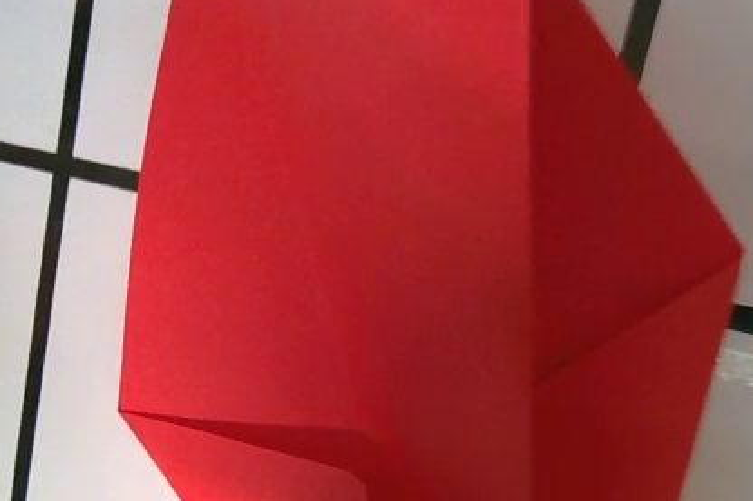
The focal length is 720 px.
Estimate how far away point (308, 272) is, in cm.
11.5
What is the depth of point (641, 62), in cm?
10.7
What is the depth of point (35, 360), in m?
0.146
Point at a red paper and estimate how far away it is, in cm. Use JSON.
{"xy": [435, 264], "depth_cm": 10.0}
